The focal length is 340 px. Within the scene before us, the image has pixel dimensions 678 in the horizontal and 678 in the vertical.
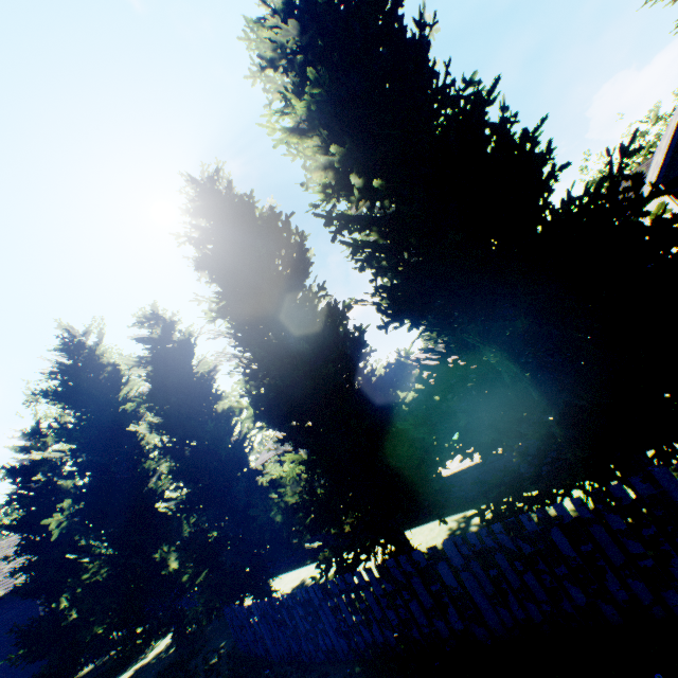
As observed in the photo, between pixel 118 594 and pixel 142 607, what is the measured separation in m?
2.10

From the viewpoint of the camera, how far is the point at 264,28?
778cm

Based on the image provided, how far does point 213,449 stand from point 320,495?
14.3 feet

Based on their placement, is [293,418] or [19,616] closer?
[293,418]

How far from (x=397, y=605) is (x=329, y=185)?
7.21 meters

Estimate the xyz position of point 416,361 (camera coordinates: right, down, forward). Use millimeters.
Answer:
(1071, 313, 4664)

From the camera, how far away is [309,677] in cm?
574

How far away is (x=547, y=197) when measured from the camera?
481 centimetres

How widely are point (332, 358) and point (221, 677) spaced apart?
7.53 m

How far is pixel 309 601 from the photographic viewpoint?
5996mm

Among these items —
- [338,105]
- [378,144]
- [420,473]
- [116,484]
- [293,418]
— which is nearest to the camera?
[338,105]

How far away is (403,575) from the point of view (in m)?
4.87

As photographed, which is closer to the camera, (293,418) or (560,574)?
(560,574)

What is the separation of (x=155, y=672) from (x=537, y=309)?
15.2 meters

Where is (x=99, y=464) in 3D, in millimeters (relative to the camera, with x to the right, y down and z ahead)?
(-9633, 5040, 13609)

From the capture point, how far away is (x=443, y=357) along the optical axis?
4.76m

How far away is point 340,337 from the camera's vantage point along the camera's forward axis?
26.8ft

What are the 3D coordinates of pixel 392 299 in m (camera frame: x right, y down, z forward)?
(0.88, -0.65, 5.57)

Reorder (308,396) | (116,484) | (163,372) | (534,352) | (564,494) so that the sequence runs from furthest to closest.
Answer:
(116,484), (163,372), (308,396), (564,494), (534,352)

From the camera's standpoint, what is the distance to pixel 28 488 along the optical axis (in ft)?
55.6

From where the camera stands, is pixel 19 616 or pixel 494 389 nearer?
pixel 494 389

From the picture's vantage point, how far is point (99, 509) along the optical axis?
38.8ft

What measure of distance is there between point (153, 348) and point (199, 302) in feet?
10.4
